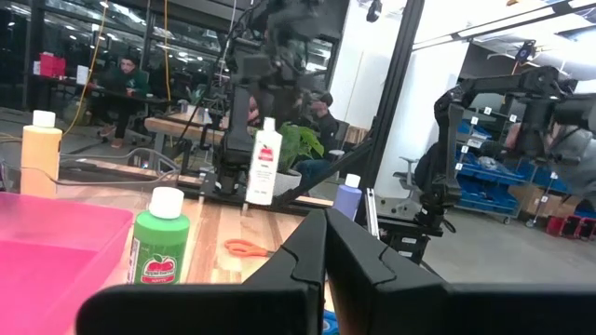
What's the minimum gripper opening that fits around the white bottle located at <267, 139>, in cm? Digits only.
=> 5
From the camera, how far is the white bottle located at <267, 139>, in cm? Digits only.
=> 56
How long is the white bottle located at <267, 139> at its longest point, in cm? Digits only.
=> 16
